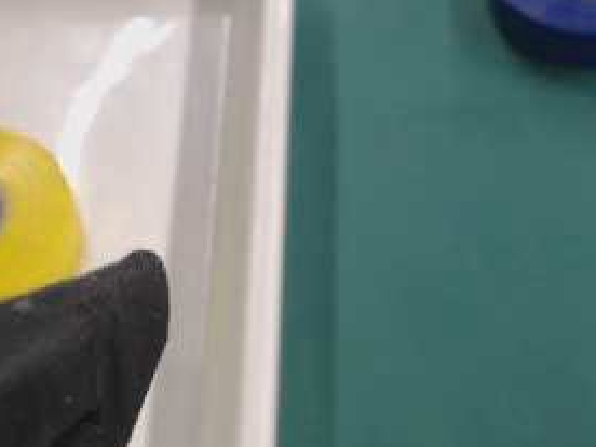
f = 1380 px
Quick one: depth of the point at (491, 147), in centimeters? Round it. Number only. 46
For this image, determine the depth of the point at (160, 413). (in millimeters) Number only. 405
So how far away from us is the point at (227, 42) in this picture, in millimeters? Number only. 497
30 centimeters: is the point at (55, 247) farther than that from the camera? Yes.
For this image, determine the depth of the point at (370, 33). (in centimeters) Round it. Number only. 50
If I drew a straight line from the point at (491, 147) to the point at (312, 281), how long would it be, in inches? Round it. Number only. 3
